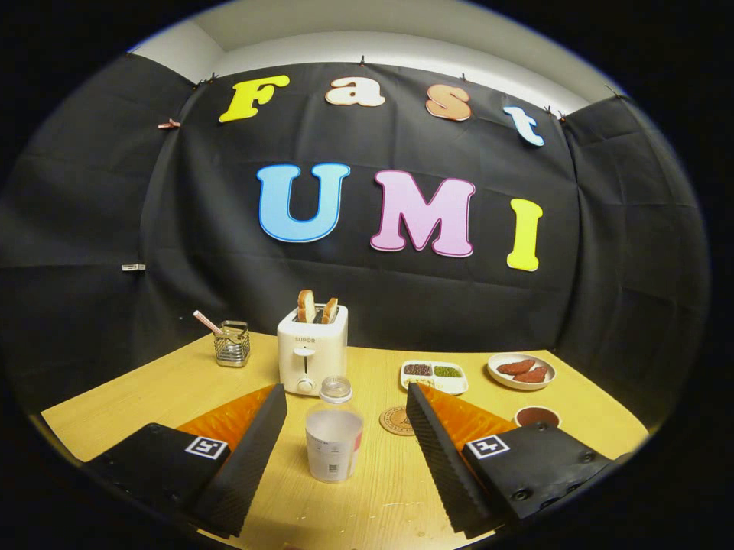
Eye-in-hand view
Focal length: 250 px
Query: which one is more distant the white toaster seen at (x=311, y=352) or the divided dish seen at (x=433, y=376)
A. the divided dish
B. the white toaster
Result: A
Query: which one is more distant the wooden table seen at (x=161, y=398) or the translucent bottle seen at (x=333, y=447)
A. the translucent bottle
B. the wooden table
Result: B
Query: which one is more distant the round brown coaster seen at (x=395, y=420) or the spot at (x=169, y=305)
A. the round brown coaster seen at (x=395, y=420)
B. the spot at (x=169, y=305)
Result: B
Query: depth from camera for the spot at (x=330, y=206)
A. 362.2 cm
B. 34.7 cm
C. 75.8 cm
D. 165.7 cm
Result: C
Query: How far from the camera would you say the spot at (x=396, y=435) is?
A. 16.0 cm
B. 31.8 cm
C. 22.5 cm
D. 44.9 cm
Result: B
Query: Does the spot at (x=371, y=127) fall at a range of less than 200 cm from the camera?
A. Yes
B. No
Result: A
